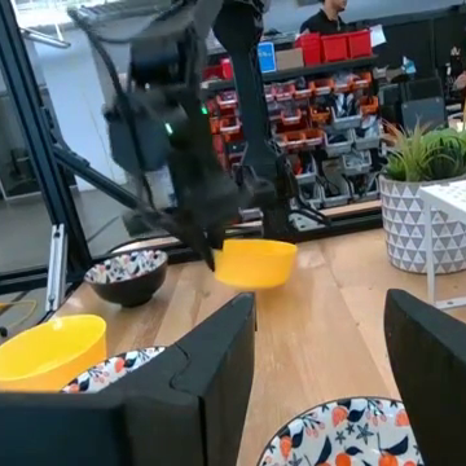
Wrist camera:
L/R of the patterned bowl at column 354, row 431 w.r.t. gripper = right
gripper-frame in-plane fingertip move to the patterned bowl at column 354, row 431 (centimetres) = right 3.8 and down 15.5
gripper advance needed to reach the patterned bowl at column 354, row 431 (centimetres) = 11.0
